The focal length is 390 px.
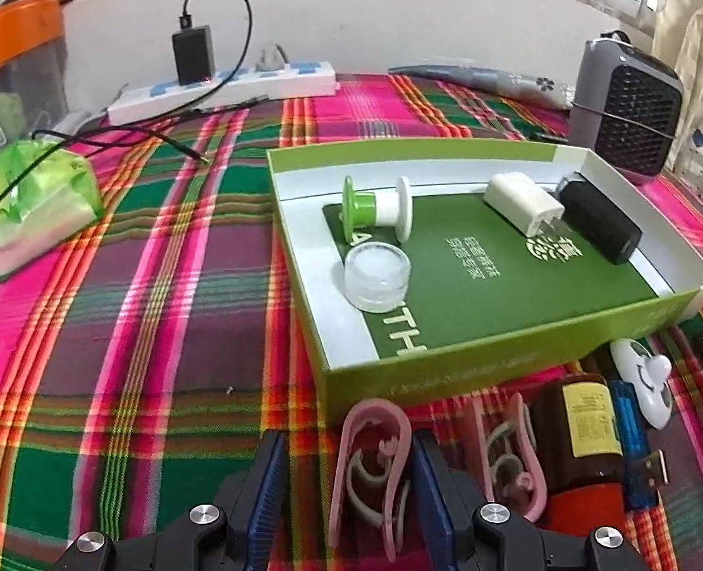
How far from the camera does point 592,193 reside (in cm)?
21.8

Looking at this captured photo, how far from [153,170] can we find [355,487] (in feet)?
0.868

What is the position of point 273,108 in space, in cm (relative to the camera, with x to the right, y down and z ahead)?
(-7.5, -17.6, 35.2)

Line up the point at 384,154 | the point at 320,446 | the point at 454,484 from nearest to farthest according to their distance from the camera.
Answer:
1. the point at 454,484
2. the point at 320,446
3. the point at 384,154

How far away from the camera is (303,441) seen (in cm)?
12.5

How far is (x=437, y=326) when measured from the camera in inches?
6.36

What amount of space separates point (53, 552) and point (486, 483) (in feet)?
0.506

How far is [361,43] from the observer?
53.5cm

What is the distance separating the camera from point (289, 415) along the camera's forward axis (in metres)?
0.131

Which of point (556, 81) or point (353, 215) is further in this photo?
point (556, 81)

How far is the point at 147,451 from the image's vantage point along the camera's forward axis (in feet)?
0.387

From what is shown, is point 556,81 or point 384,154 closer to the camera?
point 384,154

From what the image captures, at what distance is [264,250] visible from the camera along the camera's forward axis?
196mm

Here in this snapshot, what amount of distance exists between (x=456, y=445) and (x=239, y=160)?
0.761 ft

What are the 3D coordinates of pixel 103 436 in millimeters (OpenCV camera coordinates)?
(-96, 55, 120)

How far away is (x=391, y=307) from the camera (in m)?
0.164

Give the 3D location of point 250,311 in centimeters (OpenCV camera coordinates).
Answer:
(-4.4, 1.1, 16.6)

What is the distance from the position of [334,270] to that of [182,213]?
109 millimetres

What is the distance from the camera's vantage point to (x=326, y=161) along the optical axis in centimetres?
21.5

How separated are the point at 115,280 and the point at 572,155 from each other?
12.40 inches

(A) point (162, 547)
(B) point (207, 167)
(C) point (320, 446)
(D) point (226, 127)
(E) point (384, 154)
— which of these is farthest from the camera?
(D) point (226, 127)

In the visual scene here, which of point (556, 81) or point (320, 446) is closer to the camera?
point (320, 446)

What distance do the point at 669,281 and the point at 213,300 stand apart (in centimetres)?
27.6
